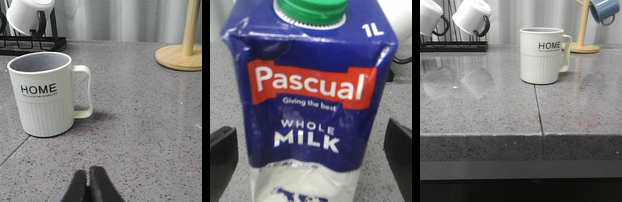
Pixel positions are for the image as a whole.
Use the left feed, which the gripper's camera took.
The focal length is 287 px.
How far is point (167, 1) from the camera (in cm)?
72.7
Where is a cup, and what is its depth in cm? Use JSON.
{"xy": [46, 97], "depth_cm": 36.1}
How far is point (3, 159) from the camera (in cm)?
35.8
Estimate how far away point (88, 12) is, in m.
0.786
